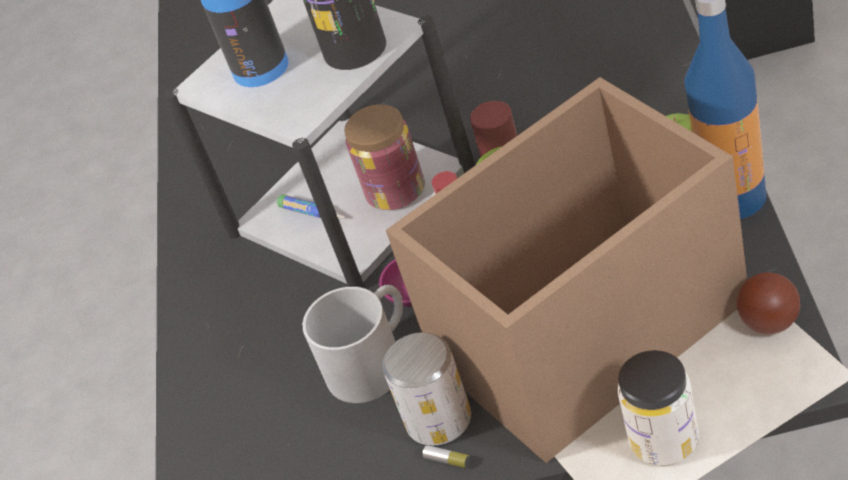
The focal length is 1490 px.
Question: what is distance between the jar near <384, 157> and the ball near <768, 303>
Answer in m. Reply in plain English.
Answer: About 0.50 m apart.

Question: camera to the ball near <768, 303> distance pls
Answer in m. Reply in plain English.
Answer: Estimated at 1.56 m.

Question: distance camera the bottle near <727, 103>
Answer in m. Reply in plain English.
Answer: 1.61 m.

Question: How far off is the jar near <384, 157> from whoever took this picture? Answer in m. Reply in plain English.
Answer: Approximately 1.79 m.

Question: Looking at this photo, what's the depth of pixel <433, 224>? Answer in m. Reply in plain English.
Answer: It's 1.56 m away.

